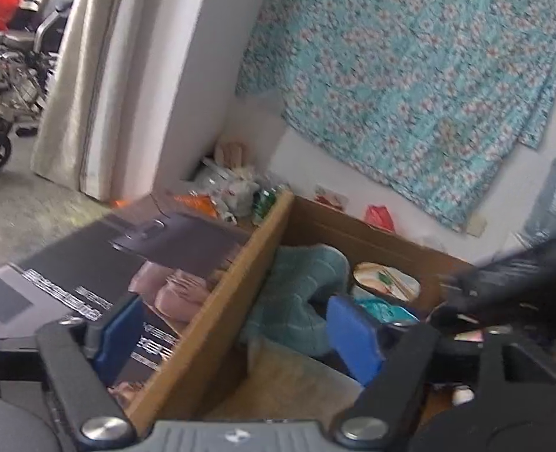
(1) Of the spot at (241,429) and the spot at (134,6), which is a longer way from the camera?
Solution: spot at (134,6)
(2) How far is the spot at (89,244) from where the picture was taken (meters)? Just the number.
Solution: 0.55
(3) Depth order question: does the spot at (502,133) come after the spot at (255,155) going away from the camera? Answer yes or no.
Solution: No.
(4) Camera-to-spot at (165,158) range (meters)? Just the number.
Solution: 1.57
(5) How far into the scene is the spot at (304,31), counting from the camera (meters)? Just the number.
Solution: 1.79
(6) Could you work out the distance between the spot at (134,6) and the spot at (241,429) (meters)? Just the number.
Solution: 1.53
